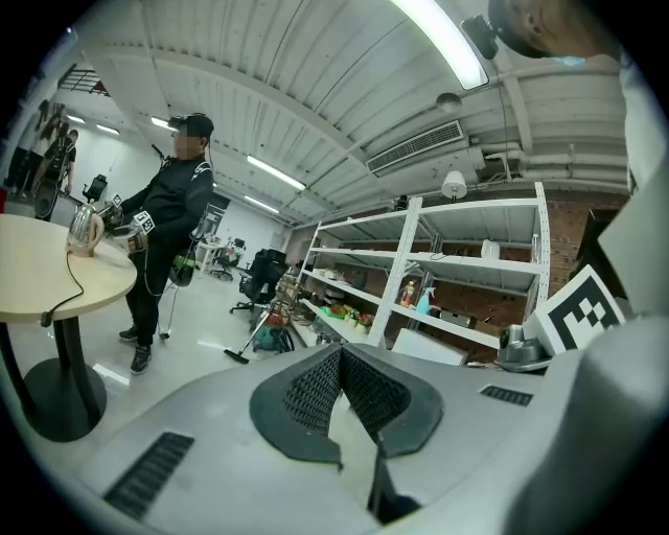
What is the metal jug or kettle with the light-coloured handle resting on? The round table.
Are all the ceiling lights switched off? No, the ceiling lights are on.
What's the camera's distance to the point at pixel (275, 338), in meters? 1.6 meters from the camera.
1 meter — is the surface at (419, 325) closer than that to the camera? No.
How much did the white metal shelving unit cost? Can't tell from the photo.
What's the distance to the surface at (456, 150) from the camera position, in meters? Maybe 1.1 meters.
